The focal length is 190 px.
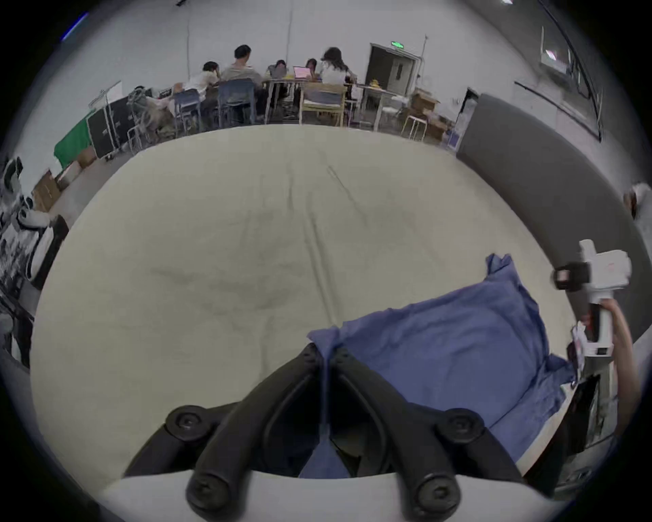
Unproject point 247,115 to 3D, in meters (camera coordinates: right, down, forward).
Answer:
(-1.315, -2.442, 2.453)

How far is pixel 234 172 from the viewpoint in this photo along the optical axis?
45.9cm

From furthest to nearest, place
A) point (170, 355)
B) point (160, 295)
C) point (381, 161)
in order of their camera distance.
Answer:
point (381, 161)
point (160, 295)
point (170, 355)

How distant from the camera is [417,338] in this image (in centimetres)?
24.6

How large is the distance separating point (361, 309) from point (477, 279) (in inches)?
11.17

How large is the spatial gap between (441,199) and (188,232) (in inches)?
26.26

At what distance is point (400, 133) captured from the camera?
124.22 inches

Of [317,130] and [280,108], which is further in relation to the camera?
[280,108]

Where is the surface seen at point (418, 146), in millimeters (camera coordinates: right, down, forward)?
(509, -633, 866)

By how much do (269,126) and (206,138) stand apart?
31.9cm

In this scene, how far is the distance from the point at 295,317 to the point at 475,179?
3.513 feet

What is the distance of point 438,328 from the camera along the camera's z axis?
25.8 cm

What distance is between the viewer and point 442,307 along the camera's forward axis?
0.282m

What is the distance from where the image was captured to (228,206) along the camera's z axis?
0.368 m

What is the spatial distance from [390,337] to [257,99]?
3285 millimetres

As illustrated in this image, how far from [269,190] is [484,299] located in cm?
52.2

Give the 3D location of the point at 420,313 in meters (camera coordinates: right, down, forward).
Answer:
(0.146, 0.080, 0.270)

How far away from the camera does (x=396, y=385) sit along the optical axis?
0.202m

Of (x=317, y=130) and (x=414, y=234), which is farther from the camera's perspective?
(x=317, y=130)

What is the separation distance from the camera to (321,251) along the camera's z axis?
1.056 ft

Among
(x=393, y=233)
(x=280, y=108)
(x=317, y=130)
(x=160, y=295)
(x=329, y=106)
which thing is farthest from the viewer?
(x=280, y=108)

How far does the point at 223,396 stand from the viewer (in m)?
0.171

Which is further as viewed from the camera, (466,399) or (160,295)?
(160,295)
